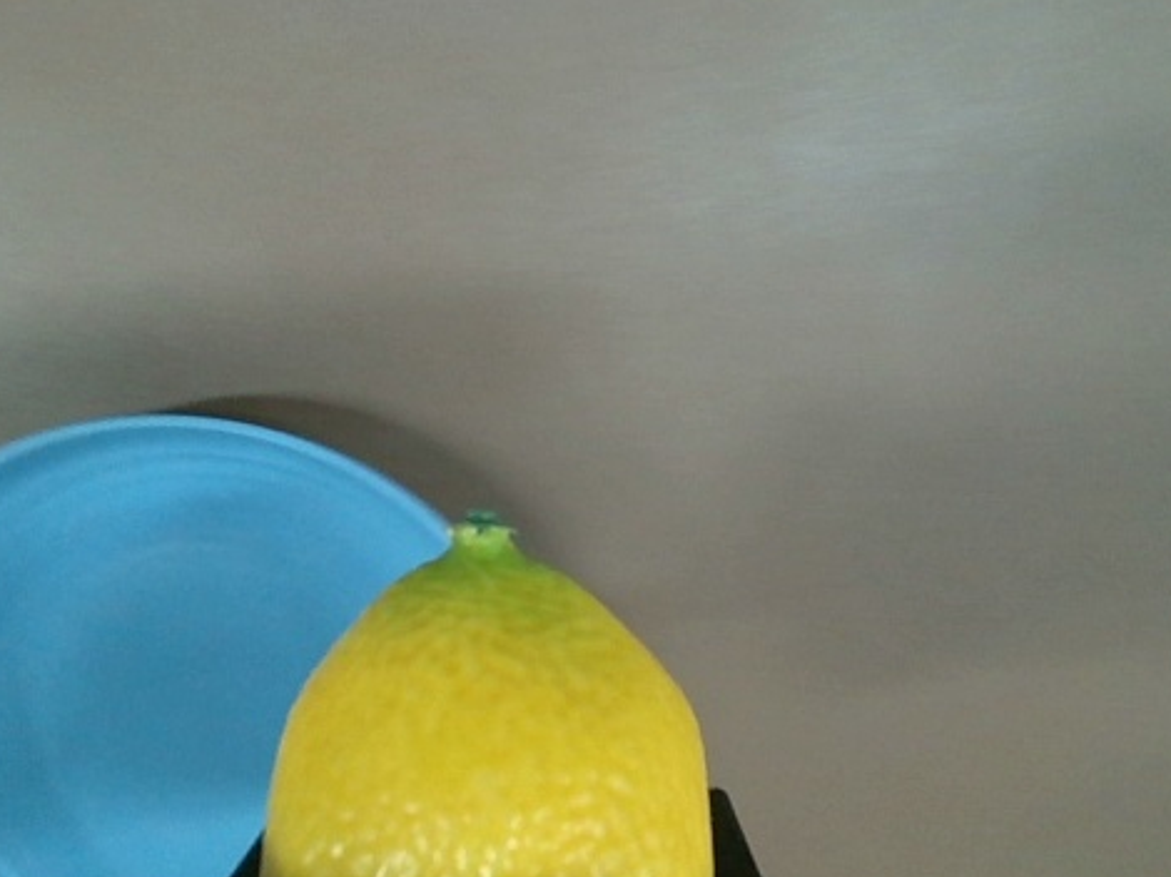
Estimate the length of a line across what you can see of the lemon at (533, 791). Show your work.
Real size ≈ 5.3 cm
Edges: (272, 791), (706, 791)
Size in the image = 706 − 272 = 434 px
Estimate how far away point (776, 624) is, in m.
0.282
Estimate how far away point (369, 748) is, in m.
0.109
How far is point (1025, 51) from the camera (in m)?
0.250
